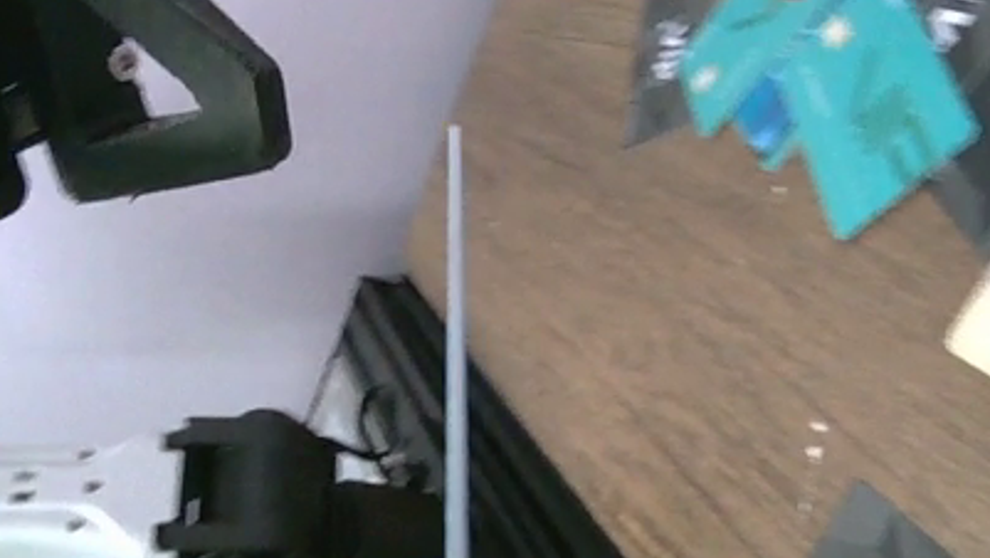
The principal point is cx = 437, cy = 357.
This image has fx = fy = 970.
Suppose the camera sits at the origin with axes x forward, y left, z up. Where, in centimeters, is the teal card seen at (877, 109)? [31.4, -14.4, 8.1]
